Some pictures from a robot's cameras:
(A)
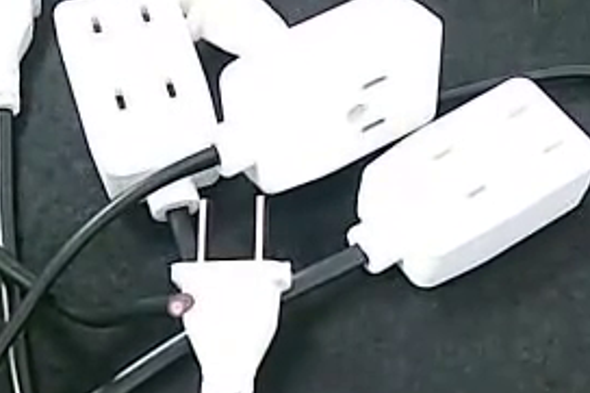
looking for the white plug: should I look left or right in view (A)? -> right
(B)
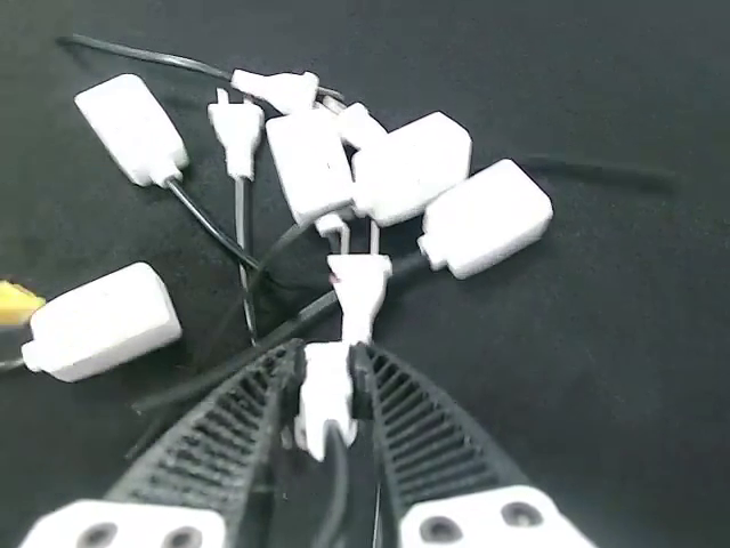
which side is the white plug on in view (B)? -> right
